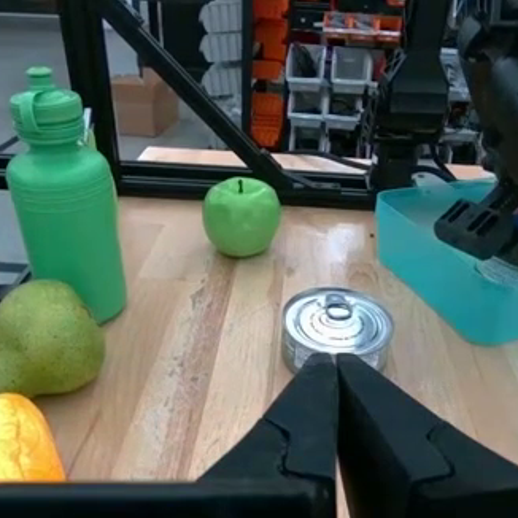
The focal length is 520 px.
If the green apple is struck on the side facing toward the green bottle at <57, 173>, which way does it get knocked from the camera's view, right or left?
right
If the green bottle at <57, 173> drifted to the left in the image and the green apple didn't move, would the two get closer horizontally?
no
